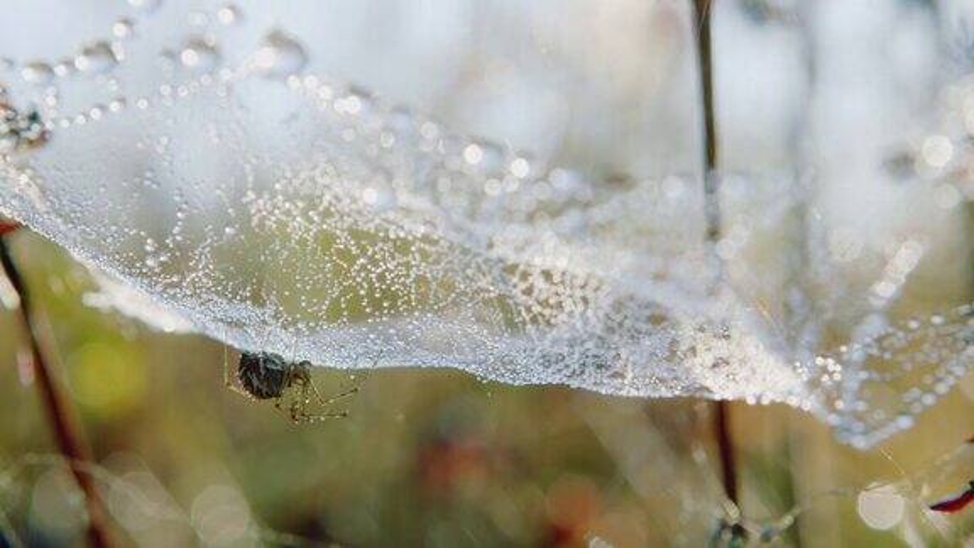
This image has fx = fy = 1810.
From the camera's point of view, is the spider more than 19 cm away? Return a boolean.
False

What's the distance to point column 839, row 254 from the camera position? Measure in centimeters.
Around 14.4 cm

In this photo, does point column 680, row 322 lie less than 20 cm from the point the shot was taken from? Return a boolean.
True

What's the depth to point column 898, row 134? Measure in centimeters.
Around 14.1 cm

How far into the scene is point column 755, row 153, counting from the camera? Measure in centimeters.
Around 14.3 cm

